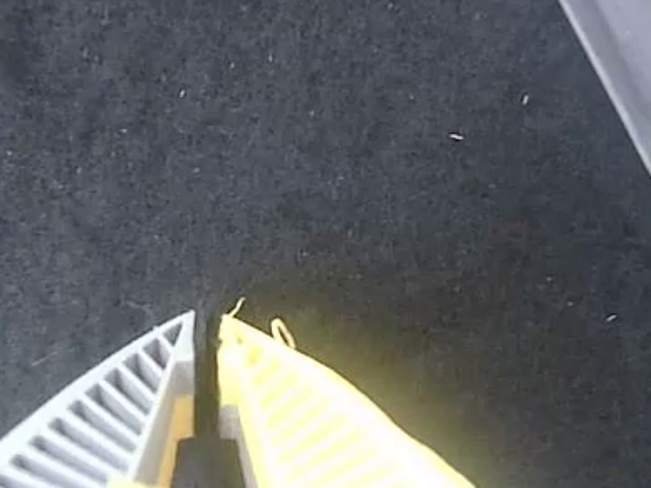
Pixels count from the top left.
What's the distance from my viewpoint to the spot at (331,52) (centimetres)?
13.8cm.
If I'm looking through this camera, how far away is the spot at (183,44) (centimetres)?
13.8cm or so.
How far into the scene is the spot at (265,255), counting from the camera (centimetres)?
Close to 13.6cm.
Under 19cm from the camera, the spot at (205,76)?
yes
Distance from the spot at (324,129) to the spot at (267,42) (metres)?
About 0.019m apart.
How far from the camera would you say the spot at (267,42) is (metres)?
0.138m.
